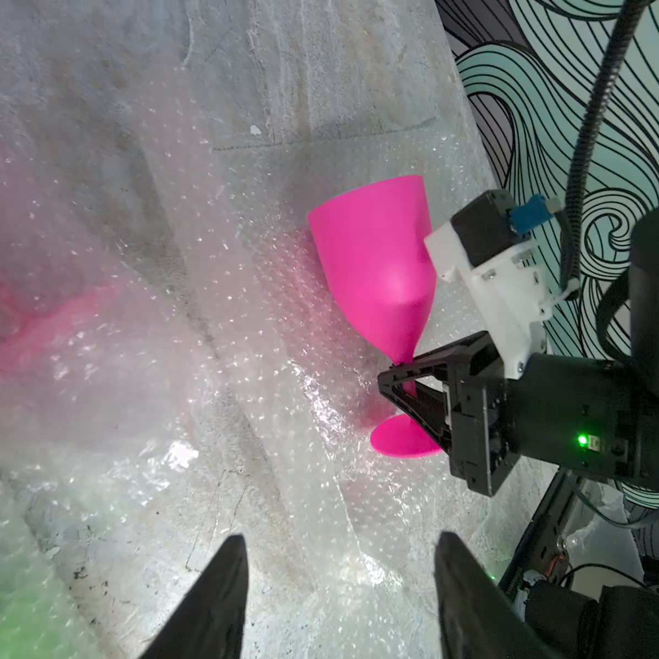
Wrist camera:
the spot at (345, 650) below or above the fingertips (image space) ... below
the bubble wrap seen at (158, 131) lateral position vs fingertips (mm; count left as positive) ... 113
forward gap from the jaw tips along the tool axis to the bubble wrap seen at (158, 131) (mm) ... 195
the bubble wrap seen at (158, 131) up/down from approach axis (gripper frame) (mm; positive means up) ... 90
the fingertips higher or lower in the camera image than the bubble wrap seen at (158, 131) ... lower
